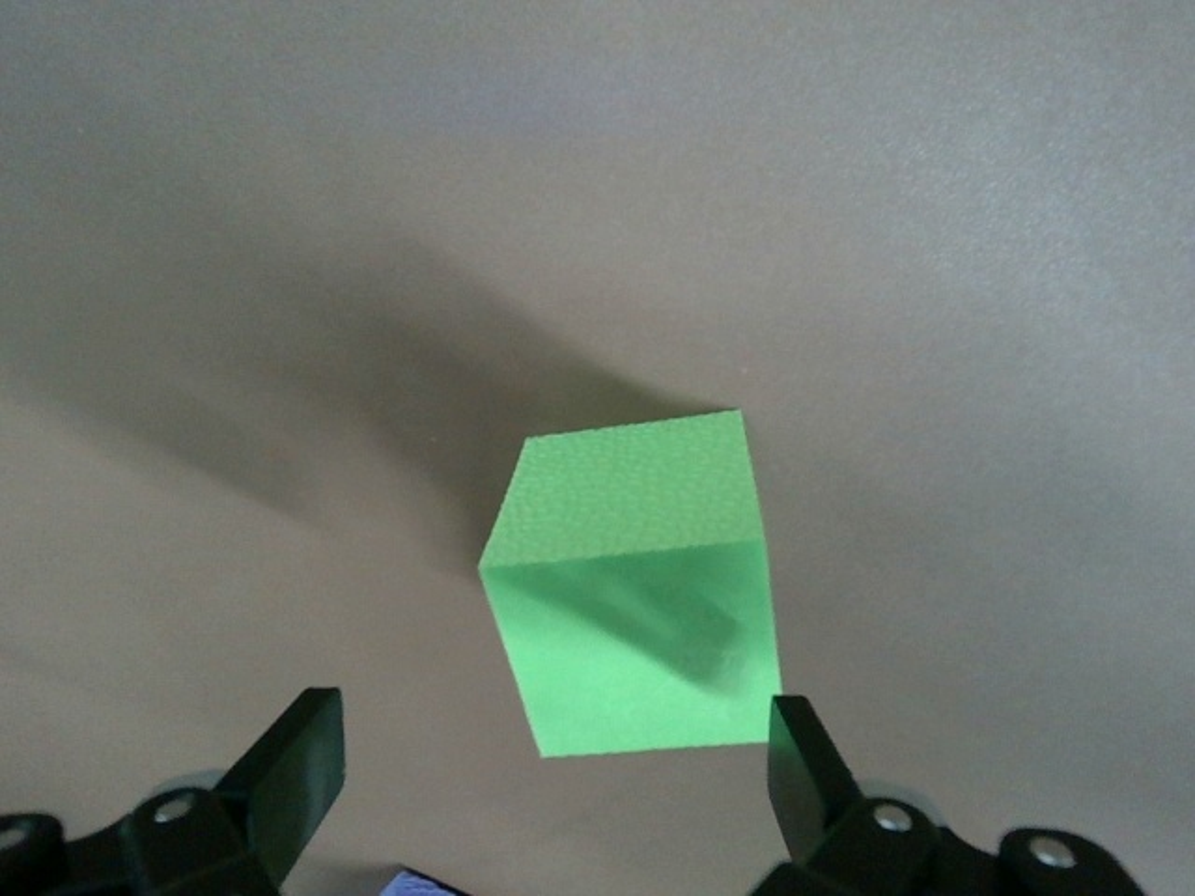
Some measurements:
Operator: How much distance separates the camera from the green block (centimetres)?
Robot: 14
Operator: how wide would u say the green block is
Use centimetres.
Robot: 5
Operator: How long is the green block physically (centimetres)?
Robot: 8
